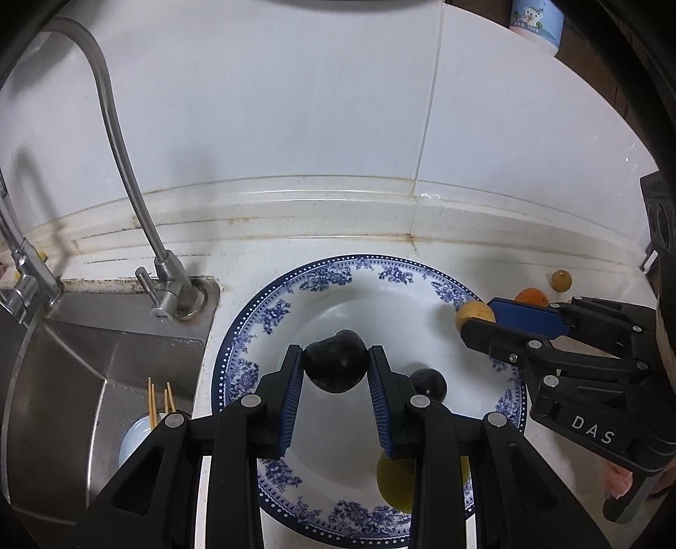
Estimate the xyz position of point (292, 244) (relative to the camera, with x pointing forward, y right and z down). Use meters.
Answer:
(0.249, -0.042, -0.041)

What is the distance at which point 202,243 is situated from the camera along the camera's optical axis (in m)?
0.248

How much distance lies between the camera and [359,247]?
9.84 inches

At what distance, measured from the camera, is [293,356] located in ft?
0.351

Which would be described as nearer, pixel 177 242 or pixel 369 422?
pixel 369 422

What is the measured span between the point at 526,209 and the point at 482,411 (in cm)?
24.4

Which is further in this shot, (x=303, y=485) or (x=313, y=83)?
(x=313, y=83)

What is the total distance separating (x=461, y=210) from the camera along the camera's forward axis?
23.4 cm

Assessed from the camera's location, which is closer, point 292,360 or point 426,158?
point 292,360

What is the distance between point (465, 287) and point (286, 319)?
0.489ft

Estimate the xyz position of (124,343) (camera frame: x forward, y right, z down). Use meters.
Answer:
(0.182, -0.200, 0.054)

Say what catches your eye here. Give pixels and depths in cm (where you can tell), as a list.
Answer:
- green fruit (395, 479): 9.1 cm
- blue-and-white plate (270, 316): 18.0 cm
- small dark fruit (431, 382): 13.9 cm
- steel sink (84, 380)

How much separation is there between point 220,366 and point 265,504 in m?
0.089

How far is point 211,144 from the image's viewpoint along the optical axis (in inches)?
7.41

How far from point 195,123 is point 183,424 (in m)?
0.228

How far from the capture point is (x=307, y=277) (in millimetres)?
204

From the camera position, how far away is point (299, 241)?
0.827 feet

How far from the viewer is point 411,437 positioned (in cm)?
6.6
